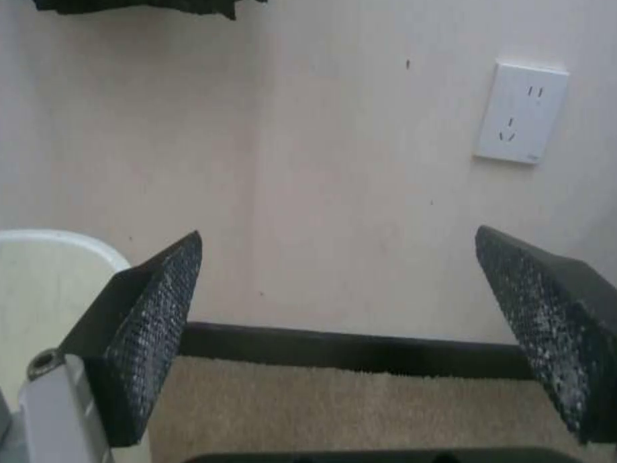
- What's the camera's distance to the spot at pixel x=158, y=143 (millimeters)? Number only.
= 433
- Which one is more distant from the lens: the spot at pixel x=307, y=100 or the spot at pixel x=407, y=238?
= spot at pixel x=407, y=238
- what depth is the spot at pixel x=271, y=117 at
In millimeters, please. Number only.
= 418
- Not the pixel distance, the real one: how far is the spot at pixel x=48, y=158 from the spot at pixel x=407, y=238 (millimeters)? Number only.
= 508
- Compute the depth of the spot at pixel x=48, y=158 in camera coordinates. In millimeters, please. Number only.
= 440
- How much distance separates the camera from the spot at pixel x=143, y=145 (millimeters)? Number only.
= 433
